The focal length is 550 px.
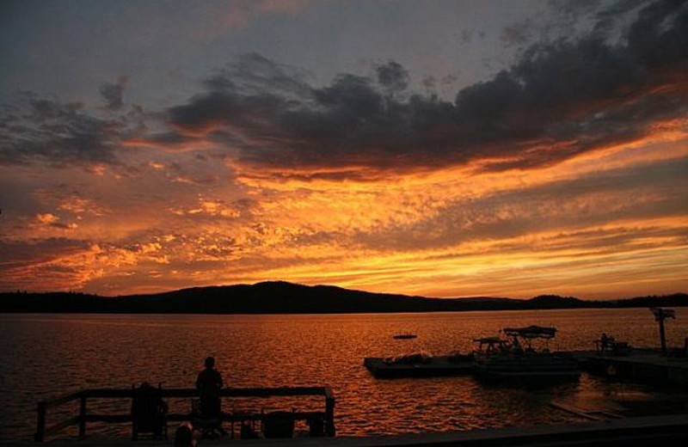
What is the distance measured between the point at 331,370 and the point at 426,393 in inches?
827

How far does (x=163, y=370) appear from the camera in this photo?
191ft

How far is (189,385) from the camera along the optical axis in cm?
4588

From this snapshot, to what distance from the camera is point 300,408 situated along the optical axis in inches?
1223

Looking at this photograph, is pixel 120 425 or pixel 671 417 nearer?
pixel 671 417

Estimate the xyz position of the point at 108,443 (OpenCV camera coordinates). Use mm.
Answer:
(-3740, 3507, 8797)

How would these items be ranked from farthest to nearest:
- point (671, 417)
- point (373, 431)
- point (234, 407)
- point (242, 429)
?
1. point (234, 407)
2. point (373, 431)
3. point (242, 429)
4. point (671, 417)

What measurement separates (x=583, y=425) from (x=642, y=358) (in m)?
41.0

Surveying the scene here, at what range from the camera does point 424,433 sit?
28.5 ft

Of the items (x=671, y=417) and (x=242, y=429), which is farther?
(x=242, y=429)

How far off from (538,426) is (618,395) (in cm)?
2769

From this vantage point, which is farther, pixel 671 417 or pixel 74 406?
pixel 74 406

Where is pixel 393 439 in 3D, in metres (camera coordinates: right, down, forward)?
(0.72, 3.15, 8.06)

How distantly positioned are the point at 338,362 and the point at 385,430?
40105mm

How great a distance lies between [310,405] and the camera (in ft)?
105

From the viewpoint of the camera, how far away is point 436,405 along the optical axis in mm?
32656

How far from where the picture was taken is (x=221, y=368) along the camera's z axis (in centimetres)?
6109

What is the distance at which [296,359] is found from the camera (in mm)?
71000

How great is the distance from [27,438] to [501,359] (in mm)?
32871

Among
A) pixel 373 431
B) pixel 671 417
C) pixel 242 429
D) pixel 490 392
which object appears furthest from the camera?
pixel 490 392

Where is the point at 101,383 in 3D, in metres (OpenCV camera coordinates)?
(-20.76, 13.71, 47.28)

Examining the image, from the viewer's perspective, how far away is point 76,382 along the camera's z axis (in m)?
46.6

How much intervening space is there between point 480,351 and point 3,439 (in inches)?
1615
